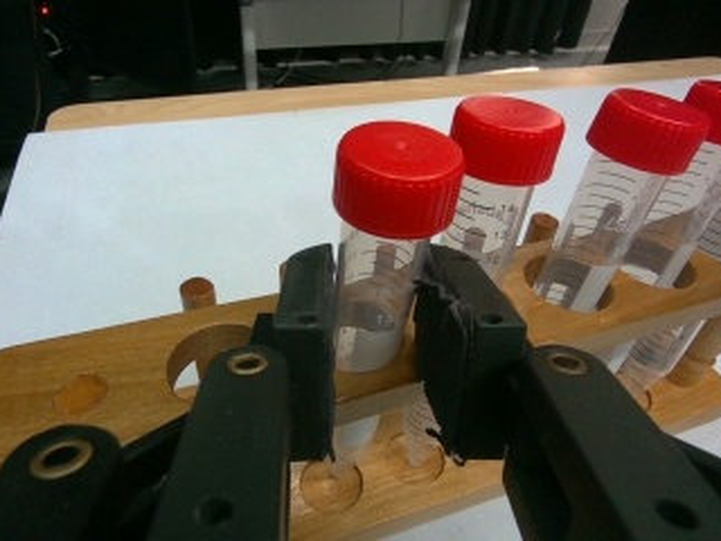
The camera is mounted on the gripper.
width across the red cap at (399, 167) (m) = 0.017
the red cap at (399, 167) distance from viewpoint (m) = 0.065
